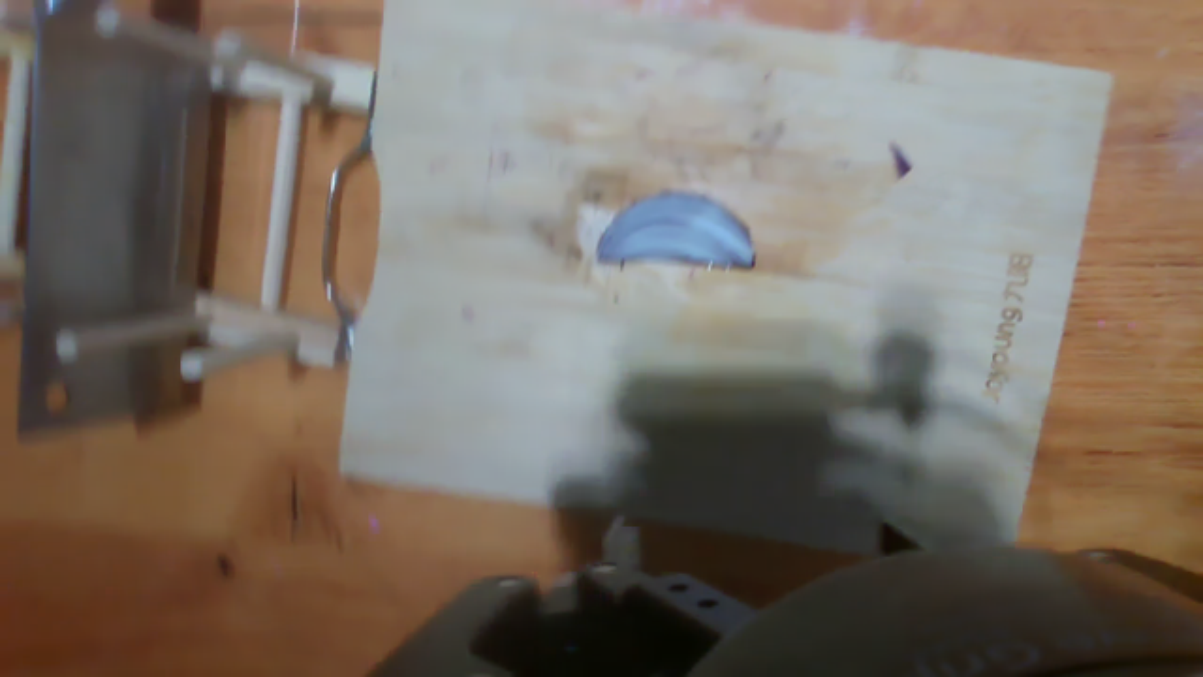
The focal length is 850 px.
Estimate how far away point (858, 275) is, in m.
0.397
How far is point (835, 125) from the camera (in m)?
0.389
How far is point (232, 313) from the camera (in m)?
0.412
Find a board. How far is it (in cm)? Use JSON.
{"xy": [796, 401], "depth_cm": 40.6}
